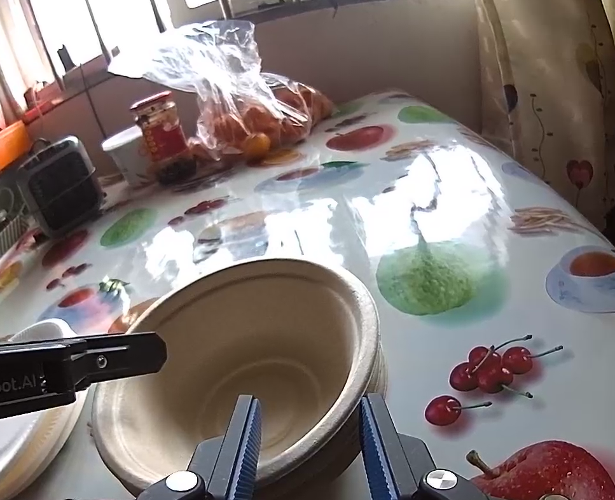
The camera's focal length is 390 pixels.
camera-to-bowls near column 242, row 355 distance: 19.6 cm.
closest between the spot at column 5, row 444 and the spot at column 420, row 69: The spot at column 5, row 444.
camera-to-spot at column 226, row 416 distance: 17.9 cm.
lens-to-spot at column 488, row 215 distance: 29.9 cm.
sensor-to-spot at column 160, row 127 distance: 51.4 cm.
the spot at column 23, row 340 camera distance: 27.8 cm.
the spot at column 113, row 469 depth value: 11.4 cm.
